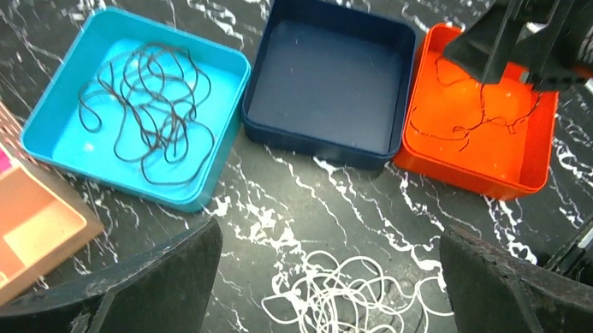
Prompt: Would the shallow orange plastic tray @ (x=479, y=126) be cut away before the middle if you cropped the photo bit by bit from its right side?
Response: yes

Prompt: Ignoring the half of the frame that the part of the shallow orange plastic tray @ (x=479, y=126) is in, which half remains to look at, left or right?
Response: left

